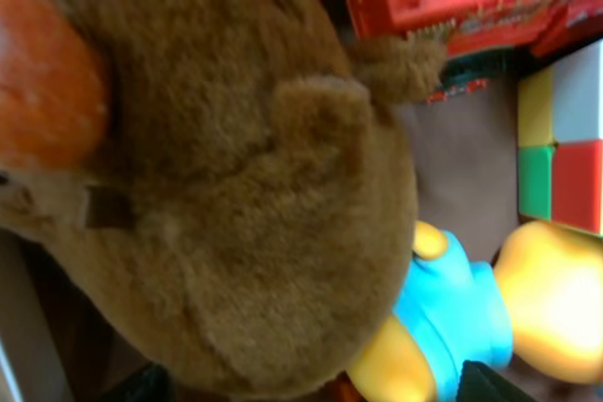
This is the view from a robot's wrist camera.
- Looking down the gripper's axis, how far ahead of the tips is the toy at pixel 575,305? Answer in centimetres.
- about 2.7 centimetres
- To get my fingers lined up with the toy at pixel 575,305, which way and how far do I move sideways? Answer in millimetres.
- right by 74 millimetres
